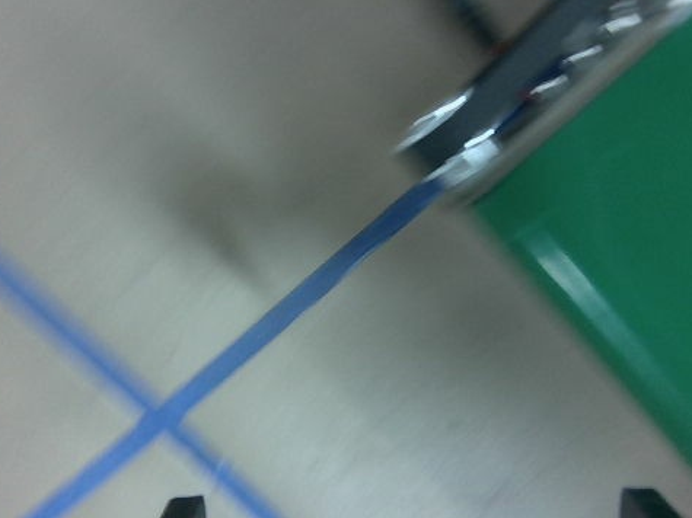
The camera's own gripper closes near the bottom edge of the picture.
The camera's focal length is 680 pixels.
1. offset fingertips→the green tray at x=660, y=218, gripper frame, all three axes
Right 9 cm, then up 7 cm, then forward 8 cm
